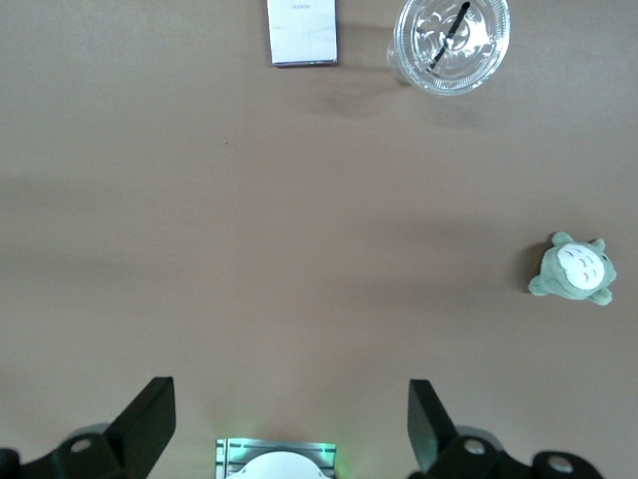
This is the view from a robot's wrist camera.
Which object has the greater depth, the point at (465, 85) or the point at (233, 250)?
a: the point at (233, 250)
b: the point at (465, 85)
a
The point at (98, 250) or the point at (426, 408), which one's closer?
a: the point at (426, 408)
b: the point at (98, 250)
a
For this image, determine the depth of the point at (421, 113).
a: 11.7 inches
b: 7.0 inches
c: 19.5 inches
c
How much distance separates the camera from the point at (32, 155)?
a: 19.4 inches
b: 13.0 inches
a
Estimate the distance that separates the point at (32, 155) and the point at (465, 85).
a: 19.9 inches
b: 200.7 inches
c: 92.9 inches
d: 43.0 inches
a
